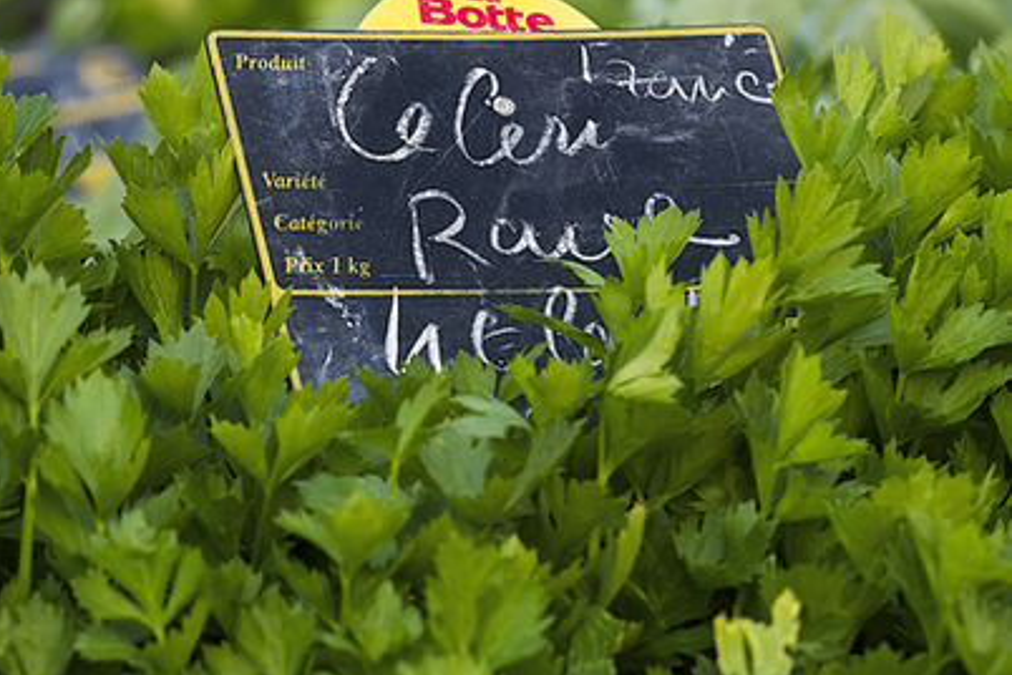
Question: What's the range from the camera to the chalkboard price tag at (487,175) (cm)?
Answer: Looks like 86.4 cm.

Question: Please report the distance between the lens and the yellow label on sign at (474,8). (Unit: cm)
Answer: Somewhere near 92.9 cm.

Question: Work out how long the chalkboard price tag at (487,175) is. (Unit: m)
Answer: That's around 0.188 m.

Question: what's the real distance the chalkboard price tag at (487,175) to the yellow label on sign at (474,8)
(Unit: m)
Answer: roughly 0.092 m

